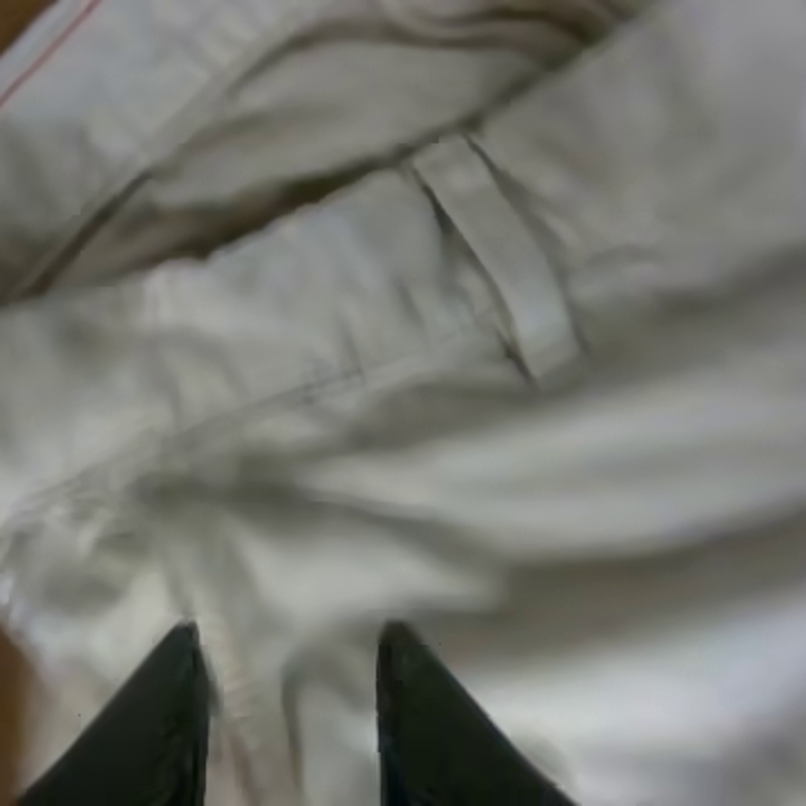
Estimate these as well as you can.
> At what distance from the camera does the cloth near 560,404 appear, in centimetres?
16.8 cm.
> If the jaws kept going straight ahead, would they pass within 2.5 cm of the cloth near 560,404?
No.
